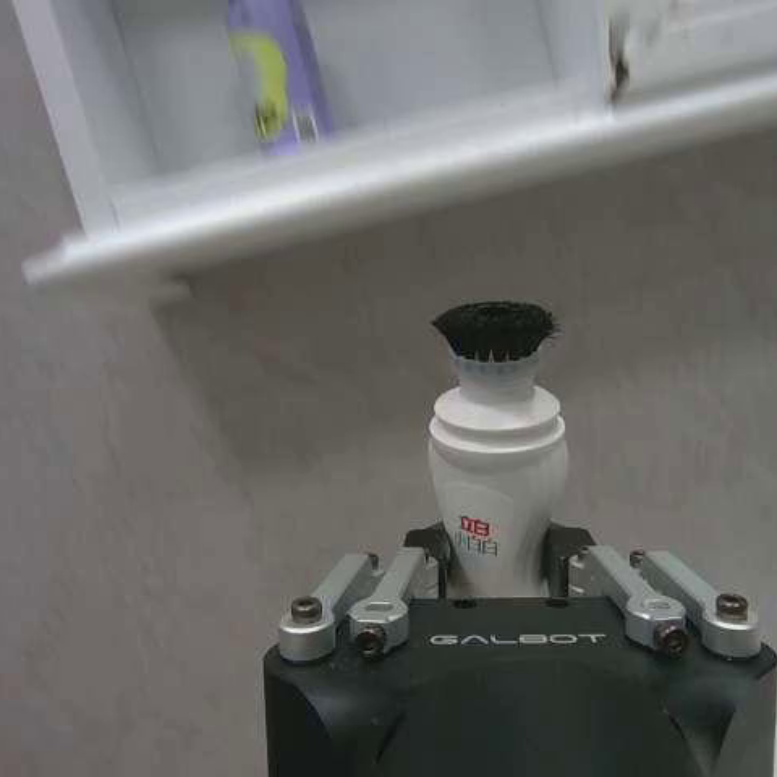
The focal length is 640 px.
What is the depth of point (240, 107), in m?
0.391
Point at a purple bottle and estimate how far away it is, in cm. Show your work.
Pixel: (272, 44)
Edges: (248, 78), (316, 59)
Size in pixels = sqrt((316 - 248)^2 + (78 - 59)^2) = 71 px
True size: about 3.7 cm
Distance from the camera = focal length * true size / size in pixels = 640 * 3.7 / 71 = 33.4 cm
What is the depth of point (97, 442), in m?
0.405
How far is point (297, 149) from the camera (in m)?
0.323
